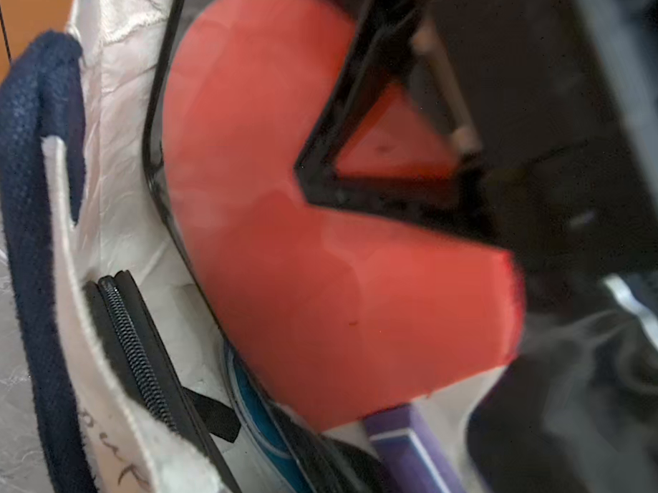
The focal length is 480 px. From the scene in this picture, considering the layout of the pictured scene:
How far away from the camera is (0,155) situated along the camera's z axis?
105 mm

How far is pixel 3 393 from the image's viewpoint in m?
0.282

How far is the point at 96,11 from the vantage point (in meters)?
0.159

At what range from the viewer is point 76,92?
119 millimetres

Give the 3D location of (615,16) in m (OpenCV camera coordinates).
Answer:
(0.034, -0.027, 0.072)

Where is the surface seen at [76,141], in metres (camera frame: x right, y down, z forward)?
(-0.069, -0.027, 0.120)

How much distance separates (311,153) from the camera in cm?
15.0

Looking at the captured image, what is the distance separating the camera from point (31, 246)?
10.8 centimetres

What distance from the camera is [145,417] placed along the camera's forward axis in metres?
0.079

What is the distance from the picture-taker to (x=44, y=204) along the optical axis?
11.0 centimetres

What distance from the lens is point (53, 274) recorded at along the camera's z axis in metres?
0.103
